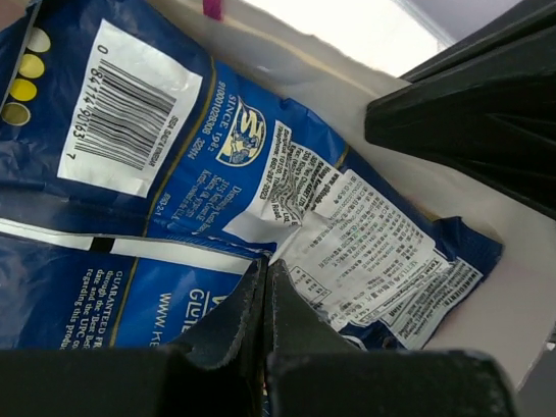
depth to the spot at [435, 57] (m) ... 0.104
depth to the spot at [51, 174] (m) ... 0.109
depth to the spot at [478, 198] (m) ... 0.149
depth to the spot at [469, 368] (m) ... 0.033
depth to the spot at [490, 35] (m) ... 0.091
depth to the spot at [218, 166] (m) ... 0.119
